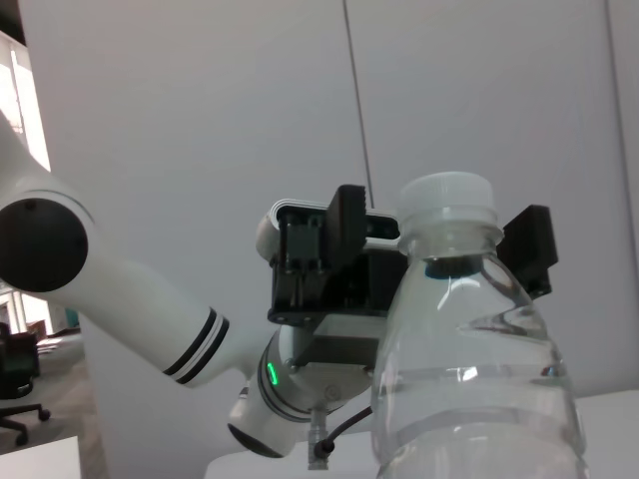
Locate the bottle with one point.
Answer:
(468, 349)

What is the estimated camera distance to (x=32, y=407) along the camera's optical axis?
298.7cm

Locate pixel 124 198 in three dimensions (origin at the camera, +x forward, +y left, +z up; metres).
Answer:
(0.790, 0.263, 0.056)

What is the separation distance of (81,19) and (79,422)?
8.101 feet

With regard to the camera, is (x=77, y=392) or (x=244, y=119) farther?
(x=77, y=392)

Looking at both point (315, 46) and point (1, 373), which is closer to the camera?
point (315, 46)

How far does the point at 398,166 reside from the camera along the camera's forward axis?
0.806 meters

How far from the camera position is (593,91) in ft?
2.658

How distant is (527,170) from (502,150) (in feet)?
0.143

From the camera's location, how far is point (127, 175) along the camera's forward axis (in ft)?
2.585

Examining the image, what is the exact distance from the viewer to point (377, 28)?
788 millimetres

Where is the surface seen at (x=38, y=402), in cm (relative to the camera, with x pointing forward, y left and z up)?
(320.2, 151.1, -85.0)

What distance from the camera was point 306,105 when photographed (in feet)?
2.601

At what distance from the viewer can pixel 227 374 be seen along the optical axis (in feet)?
2.638

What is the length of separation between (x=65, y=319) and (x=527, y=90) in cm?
484.0

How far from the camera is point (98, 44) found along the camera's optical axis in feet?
2.542

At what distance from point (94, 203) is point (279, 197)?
0.237 m

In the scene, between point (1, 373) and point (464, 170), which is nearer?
point (464, 170)
